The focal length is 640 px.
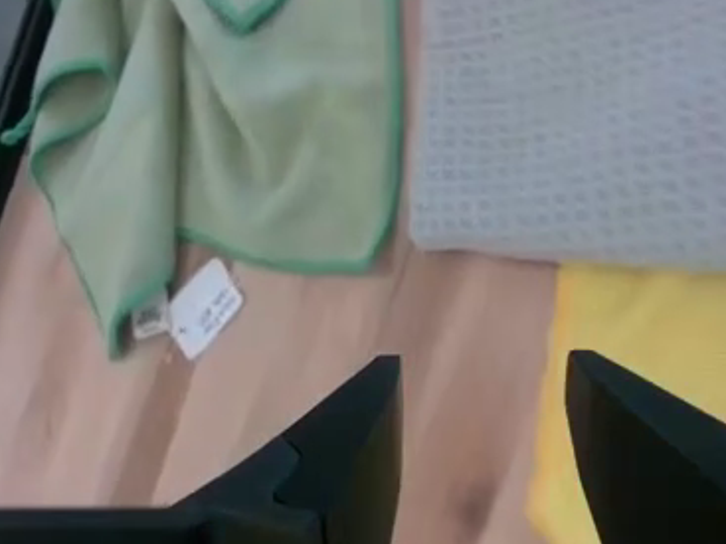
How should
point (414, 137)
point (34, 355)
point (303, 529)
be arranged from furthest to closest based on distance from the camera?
point (34, 355) > point (414, 137) > point (303, 529)

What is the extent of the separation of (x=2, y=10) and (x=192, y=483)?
246.9 centimetres

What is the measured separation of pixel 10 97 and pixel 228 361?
0.863 feet

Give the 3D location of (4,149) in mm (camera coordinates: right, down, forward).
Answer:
(-244, -84, 461)

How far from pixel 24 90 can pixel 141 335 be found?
0.698ft

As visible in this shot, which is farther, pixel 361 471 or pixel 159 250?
pixel 159 250

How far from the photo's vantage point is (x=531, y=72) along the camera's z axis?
0.252 meters

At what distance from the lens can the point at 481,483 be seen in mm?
251

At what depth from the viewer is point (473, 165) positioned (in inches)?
9.97

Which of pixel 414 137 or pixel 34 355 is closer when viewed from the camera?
pixel 414 137

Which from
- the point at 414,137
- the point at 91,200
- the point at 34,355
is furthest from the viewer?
the point at 34,355

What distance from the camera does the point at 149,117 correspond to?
0.367 m

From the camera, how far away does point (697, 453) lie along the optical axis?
65 millimetres

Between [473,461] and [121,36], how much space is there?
332 mm

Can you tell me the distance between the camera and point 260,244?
12.93 inches

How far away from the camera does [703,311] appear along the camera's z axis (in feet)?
0.705

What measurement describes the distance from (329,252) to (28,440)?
25.0 cm

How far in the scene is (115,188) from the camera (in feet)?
1.235

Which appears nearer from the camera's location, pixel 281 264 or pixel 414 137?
pixel 414 137

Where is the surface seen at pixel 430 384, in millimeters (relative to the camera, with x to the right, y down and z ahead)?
(29, 48, 270)

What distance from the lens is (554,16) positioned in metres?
0.245

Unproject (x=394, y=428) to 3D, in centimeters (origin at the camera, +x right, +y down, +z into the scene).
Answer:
(0.5, 2.2, 9.1)
